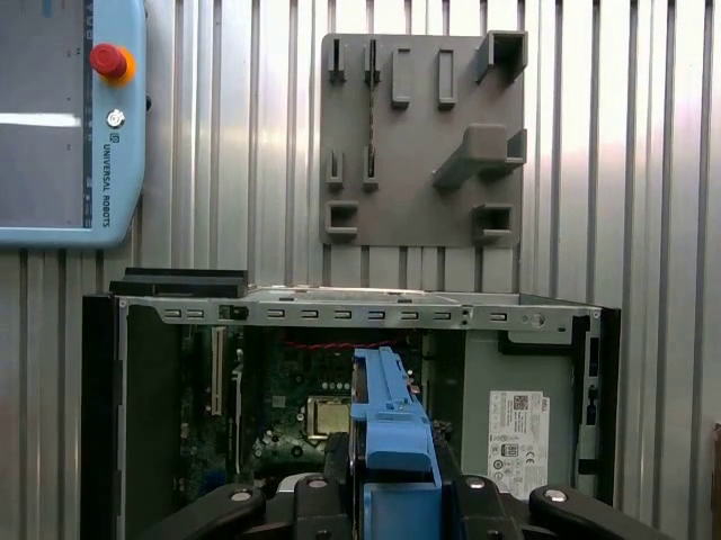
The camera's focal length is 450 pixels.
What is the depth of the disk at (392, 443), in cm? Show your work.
Physical span ≈ 2.7 cm
Endpoints: (349, 443), (434, 443)
Span in pixels = 434 - 349 = 85 px
Distance from the camera = focal length · physical span / span in pixels = 450 · 2.7 / 85 = 14.3 cm
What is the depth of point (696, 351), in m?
0.47
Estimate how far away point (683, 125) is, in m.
0.47
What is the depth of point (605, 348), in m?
0.30
